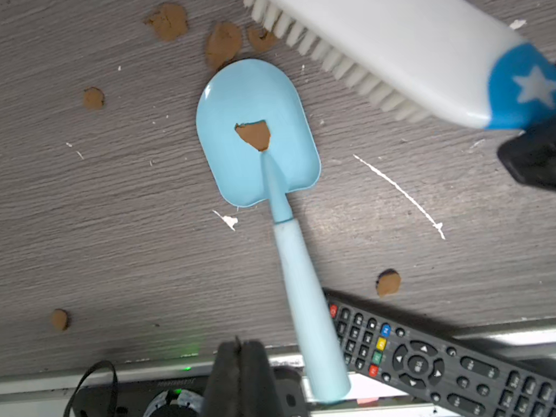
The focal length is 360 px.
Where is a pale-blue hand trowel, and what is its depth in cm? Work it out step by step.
Pixel: (250, 95)
Edge pixels: (231, 64), (343, 397)
Apparent size = √((343 - 231)² + (397 - 64)²) = 351 px
Actual size ≈ 21.2 cm
Distance = focal length × actual size / apparent size = 360 × 21.2 / 351 = 21.7 cm
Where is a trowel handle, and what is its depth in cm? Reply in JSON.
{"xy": [316, 331], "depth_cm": 23.2}
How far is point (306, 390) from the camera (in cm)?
27.2
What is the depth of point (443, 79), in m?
0.108
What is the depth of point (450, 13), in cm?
11.1
